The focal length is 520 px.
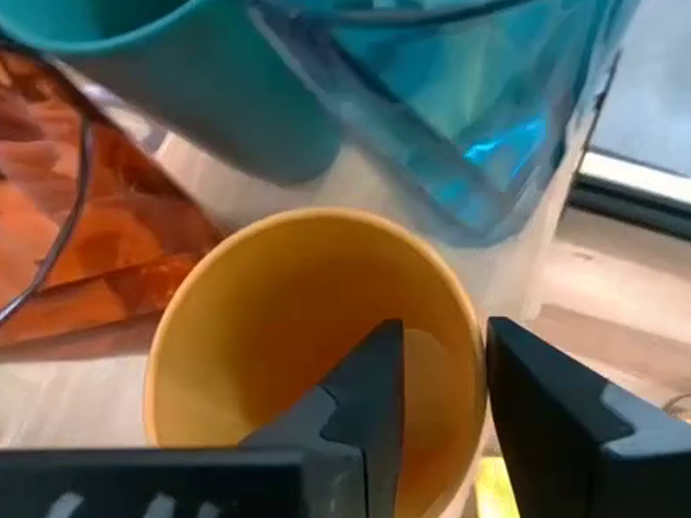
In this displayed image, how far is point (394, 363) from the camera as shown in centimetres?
8.2

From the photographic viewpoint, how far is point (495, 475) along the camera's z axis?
1.015 feet

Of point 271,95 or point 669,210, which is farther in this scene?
point 669,210

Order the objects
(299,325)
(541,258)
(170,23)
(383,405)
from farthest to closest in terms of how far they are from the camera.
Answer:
(541,258), (299,325), (170,23), (383,405)

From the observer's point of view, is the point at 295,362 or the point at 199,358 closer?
the point at 199,358

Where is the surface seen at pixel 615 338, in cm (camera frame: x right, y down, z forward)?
(17.4, 5.1, 31.9)

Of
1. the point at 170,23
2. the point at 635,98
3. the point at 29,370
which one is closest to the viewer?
the point at 170,23

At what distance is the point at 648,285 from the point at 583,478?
0.311m

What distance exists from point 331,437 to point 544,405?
32 millimetres

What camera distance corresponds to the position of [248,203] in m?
0.247

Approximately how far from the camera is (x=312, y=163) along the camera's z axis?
223 mm

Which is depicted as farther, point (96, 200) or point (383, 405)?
point (96, 200)

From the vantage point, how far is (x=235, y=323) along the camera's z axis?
13.8cm

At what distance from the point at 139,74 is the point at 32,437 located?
0.626ft

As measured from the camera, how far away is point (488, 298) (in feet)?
0.679

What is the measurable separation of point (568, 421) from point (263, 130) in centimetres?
14.4

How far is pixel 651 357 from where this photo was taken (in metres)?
0.310

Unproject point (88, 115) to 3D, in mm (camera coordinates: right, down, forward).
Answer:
(-67, -38, 143)

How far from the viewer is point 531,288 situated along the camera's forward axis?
205 millimetres

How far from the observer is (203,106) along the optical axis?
156 millimetres

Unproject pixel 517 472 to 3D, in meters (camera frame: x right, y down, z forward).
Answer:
(0.029, 0.036, 0.084)

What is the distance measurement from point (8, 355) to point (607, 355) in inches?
12.27
